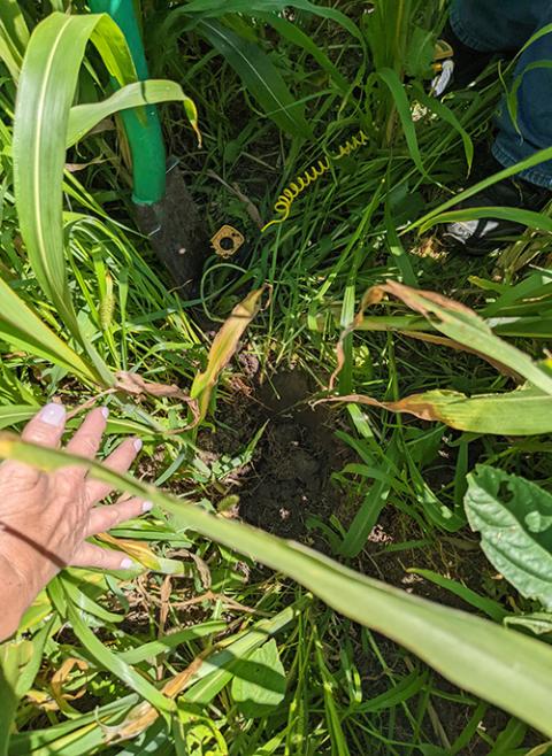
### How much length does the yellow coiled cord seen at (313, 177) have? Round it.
around 21 centimeters

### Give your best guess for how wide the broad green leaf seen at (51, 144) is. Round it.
around 5 centimeters

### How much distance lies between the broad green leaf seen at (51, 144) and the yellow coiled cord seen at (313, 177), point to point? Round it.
around 47 centimeters

